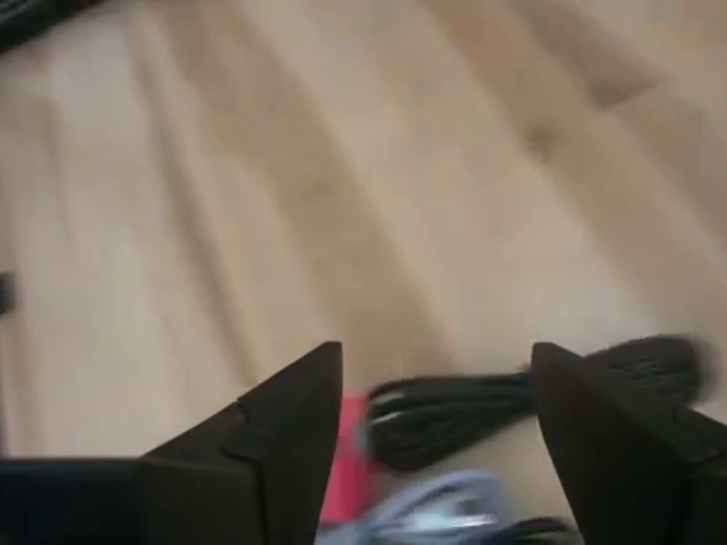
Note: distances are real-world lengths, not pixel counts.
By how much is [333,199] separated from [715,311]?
0.634 ft

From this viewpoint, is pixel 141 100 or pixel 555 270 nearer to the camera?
pixel 555 270

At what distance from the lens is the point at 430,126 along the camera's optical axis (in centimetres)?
27.7

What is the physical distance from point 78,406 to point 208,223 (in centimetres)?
11.8

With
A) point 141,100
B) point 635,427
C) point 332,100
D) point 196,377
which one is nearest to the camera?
point 635,427

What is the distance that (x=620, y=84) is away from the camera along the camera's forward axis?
10.18 inches

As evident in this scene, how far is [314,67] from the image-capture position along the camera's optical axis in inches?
12.32

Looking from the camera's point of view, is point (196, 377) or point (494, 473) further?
point (196, 377)

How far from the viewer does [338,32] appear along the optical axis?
319mm

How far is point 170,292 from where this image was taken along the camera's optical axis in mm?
277

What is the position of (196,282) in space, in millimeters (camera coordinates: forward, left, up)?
(276, 91, -5)

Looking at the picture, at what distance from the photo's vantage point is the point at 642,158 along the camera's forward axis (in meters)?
0.241

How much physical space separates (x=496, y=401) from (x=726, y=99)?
199 millimetres

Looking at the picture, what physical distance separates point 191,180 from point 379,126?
0.117 m

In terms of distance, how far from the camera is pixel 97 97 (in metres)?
0.348

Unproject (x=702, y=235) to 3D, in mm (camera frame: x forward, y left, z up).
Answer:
(220, -159, 17)

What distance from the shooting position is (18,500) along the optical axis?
3.7cm
